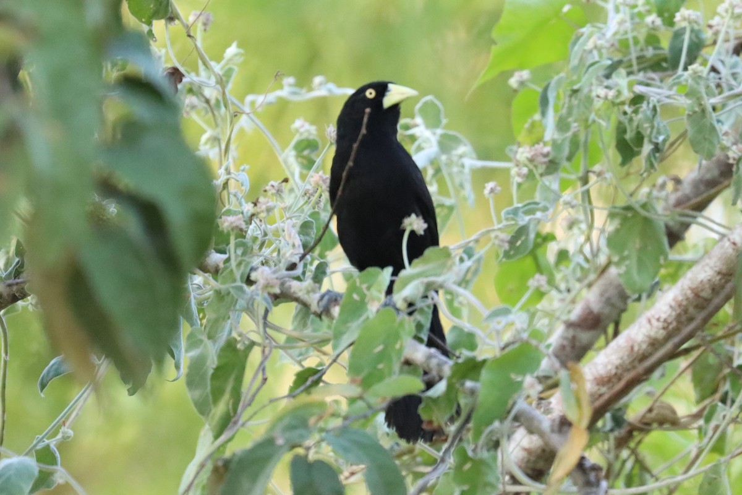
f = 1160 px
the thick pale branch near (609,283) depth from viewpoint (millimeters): 669
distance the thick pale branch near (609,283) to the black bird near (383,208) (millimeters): 155
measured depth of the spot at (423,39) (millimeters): 865
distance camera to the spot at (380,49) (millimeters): 865
